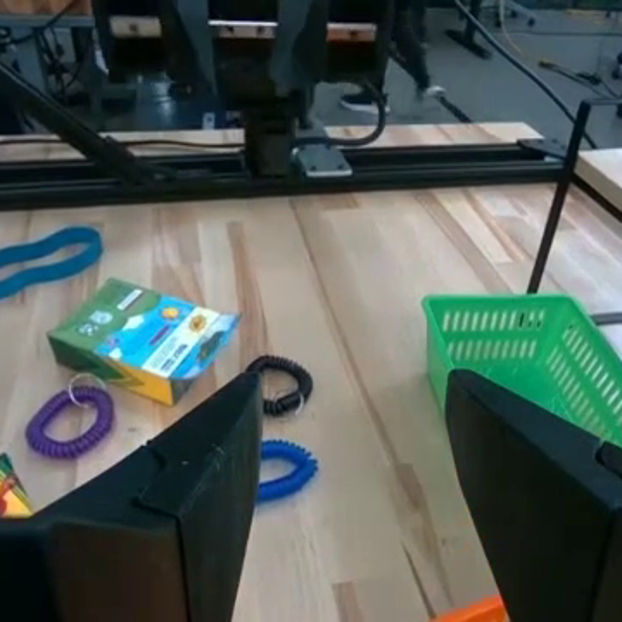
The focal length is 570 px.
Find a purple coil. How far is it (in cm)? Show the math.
Location: (64, 450)
Endpoints: (41, 453), (104, 390)
Apparent span = √((104 - 41)² + (453 - 390)²) = 89 px
Actual span ≈ 5.2 cm
Distance = focal length × actual span / apparent span = 570 × 5.2 / 89 = 33.3 cm
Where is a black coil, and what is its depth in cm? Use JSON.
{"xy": [279, 406], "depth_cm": 36.7}
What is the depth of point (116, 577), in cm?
4.5
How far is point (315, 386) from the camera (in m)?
0.39
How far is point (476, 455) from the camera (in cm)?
9.3
